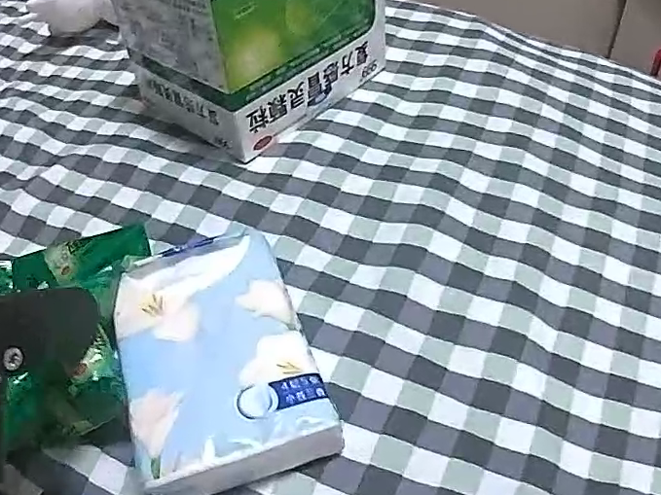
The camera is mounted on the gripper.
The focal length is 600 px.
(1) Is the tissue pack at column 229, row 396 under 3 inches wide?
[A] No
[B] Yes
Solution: B
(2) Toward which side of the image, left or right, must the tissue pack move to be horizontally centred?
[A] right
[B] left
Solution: A
